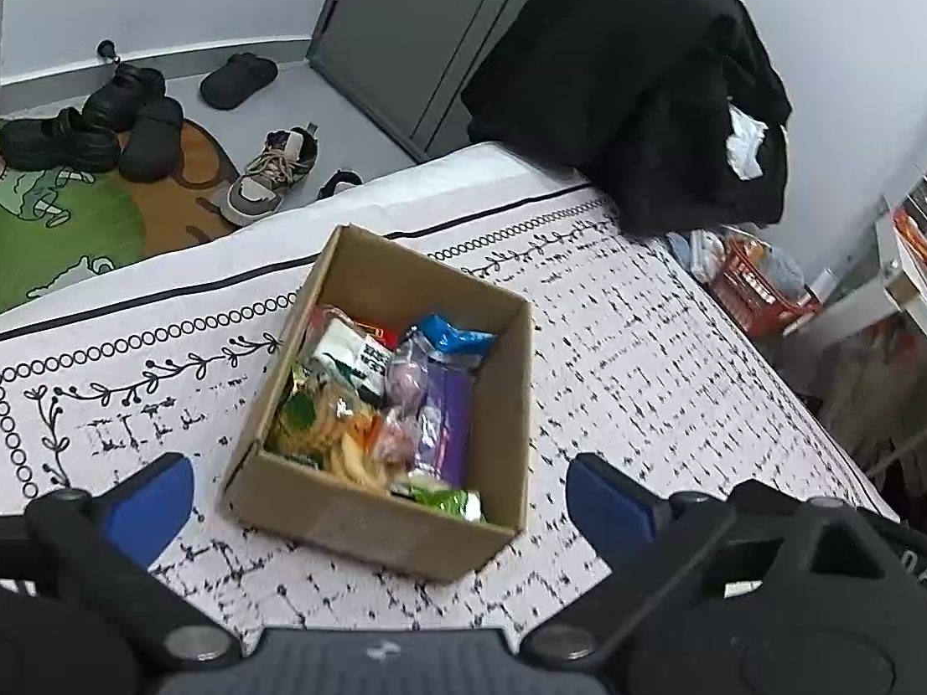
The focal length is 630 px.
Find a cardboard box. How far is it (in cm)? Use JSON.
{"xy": [385, 284], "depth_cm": 46.1}
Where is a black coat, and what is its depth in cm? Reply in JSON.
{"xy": [618, 72], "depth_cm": 65.9}
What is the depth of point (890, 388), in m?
0.797
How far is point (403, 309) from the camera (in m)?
0.471
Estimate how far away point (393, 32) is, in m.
1.489
